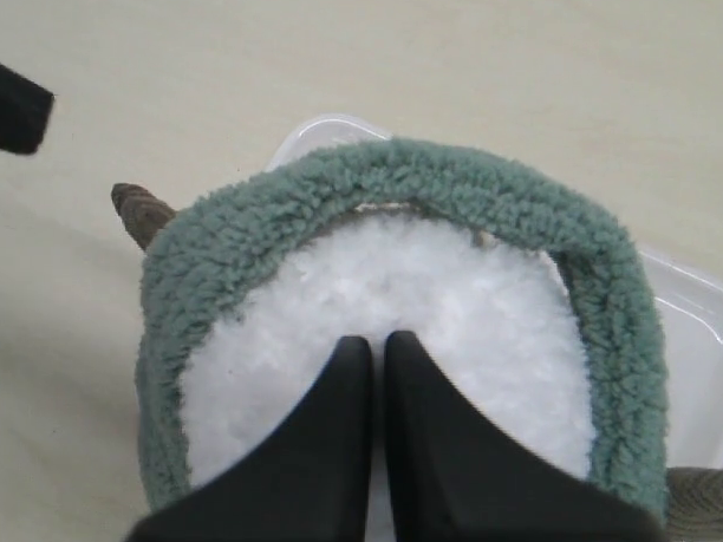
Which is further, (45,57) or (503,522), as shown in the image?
(45,57)

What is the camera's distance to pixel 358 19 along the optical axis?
35.1cm

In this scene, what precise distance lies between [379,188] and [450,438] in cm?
5.8

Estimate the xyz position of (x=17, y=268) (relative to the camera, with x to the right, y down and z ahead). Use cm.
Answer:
(-19.5, -0.2, 33.1)

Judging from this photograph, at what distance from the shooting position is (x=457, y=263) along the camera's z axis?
0.13 m

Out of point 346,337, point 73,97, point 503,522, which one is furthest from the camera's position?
point 73,97

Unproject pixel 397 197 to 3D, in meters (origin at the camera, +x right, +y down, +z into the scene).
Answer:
(0.008, -0.015, 0.121)

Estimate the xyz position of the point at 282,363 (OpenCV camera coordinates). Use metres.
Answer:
(-0.017, 0.020, 0.126)

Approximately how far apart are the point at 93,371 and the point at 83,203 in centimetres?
9.8

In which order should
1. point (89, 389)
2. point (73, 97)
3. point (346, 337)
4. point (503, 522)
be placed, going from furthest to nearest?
point (73, 97)
point (89, 389)
point (346, 337)
point (503, 522)

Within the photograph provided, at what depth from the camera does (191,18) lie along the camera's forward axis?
36.5 centimetres

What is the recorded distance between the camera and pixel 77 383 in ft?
1.01

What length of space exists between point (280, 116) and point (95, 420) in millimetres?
192

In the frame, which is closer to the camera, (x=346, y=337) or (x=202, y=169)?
(x=346, y=337)

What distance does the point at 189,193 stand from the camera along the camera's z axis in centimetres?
33.1

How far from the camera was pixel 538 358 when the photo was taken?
0.433ft

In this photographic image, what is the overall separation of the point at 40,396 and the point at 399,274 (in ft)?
0.85

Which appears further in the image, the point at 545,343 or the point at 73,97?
the point at 73,97

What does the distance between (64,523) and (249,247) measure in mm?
244

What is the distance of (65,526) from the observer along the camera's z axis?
289 millimetres

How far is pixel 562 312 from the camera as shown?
134 millimetres

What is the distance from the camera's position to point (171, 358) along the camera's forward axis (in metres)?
0.13

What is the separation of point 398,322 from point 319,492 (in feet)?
0.22
